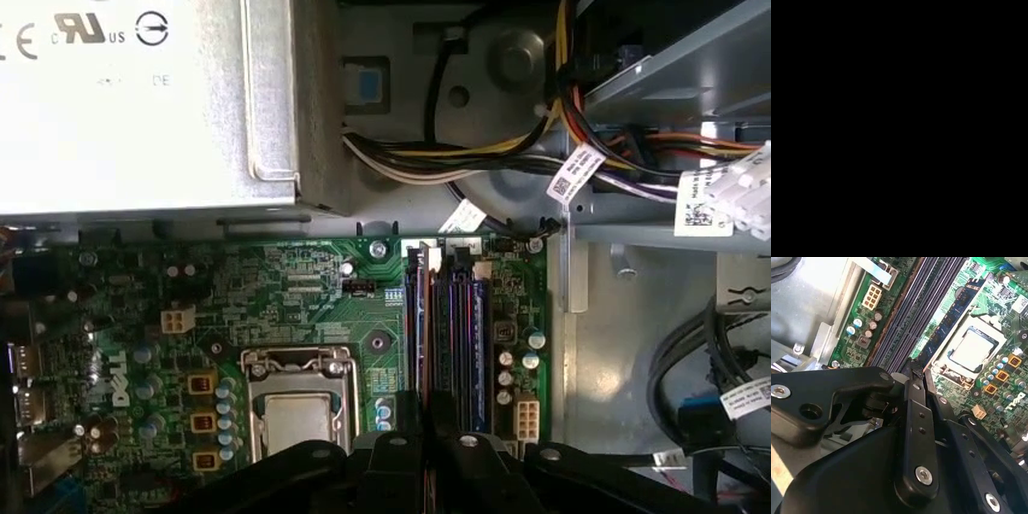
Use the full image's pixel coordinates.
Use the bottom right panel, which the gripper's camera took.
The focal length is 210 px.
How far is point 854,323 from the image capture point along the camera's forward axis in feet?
0.63

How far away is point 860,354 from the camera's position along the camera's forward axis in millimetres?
216

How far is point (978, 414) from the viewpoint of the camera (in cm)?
23.3

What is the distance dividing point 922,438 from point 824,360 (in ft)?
0.59

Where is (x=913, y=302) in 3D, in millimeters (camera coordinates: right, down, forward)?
(12, -73, 184)

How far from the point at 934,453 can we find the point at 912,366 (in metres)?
0.09

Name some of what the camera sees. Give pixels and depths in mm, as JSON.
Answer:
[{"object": "processor socket", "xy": [973, 348], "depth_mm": 203}]

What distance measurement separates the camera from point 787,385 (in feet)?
0.25

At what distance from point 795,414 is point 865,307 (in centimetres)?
14.8

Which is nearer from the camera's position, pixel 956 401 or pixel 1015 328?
pixel 1015 328

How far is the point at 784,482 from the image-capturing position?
62 mm

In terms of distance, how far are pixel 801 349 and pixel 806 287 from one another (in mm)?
59

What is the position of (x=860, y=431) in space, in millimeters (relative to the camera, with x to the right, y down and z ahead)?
(-51, 60, 277)

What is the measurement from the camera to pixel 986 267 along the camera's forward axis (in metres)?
0.17

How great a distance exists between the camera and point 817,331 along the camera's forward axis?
0.731 ft

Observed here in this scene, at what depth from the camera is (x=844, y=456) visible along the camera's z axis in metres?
0.07

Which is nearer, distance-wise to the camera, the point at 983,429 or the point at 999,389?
the point at 983,429

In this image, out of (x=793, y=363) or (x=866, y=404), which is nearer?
(x=866, y=404)
